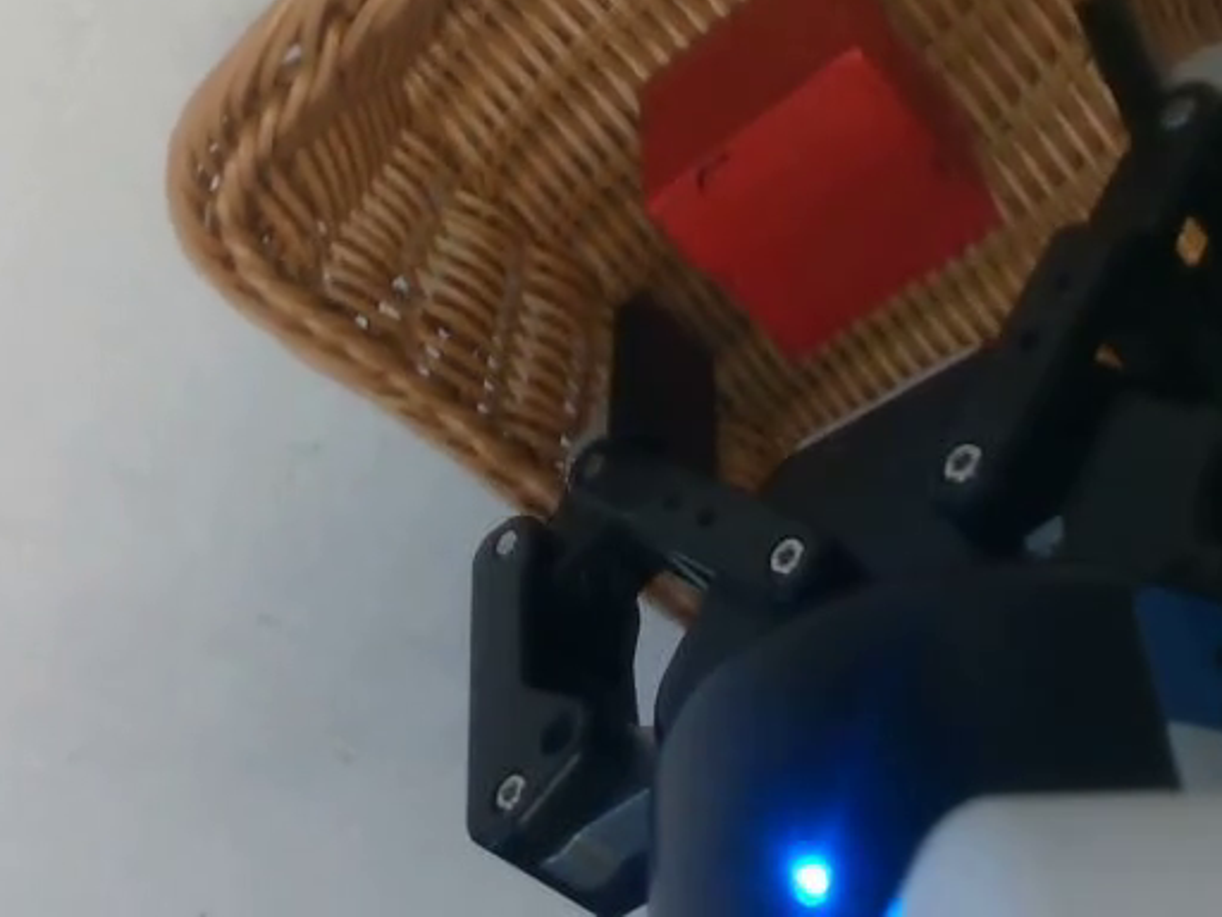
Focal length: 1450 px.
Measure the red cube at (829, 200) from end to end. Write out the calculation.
True size ≈ 6.7 cm
Edge pixels: (711, 32), (895, 294)
Apparent size = √((895 − 711)² + (294 − 32)²) = 320 px
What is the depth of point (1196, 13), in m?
0.273
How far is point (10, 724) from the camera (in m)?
0.468
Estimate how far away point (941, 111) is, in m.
0.287
